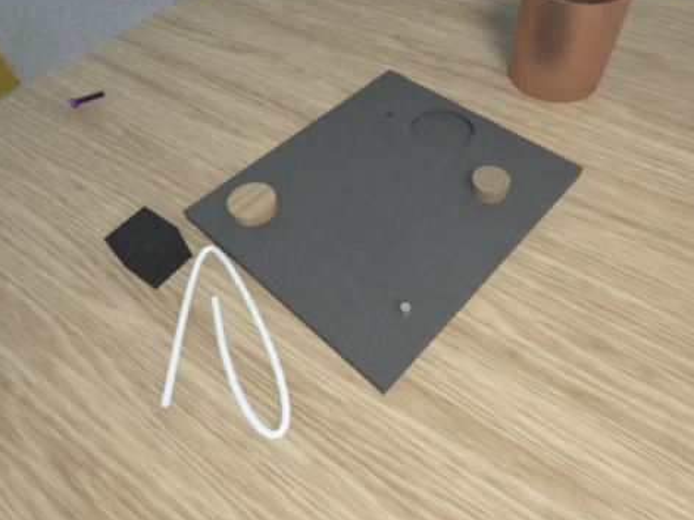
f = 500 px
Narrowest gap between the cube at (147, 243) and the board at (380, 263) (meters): 0.014
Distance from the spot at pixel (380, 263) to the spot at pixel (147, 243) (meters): 0.128
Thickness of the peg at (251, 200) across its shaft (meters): 0.029
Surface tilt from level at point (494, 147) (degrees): 0
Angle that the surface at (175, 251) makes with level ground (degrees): 90
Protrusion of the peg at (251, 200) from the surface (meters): 0.007
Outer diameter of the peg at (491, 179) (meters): 0.023
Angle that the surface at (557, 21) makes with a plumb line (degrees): 0
